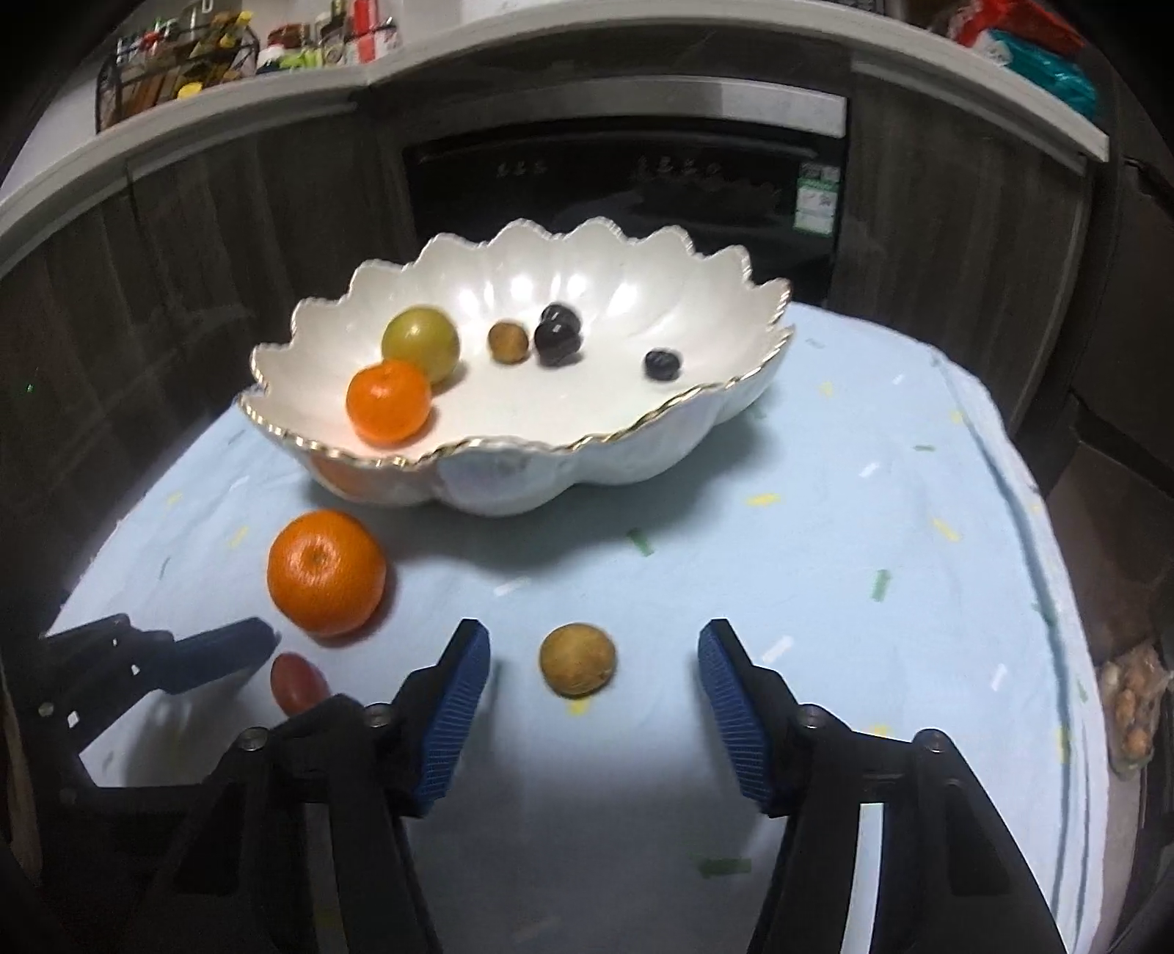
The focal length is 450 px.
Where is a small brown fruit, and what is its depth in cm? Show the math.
Position in the image: (577, 659)
Edges: (543, 678), (614, 642)
Size in the image = √((614 − 543)² + (678 − 642)²) = 80 px
Actual size ≈ 2.3 cm
Depth = focal length × actual size ÷ size in the image = 450 × 2.3 ÷ 80 = 12.9 cm
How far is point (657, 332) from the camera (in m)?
0.27
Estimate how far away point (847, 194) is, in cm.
34.0
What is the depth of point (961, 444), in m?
0.20
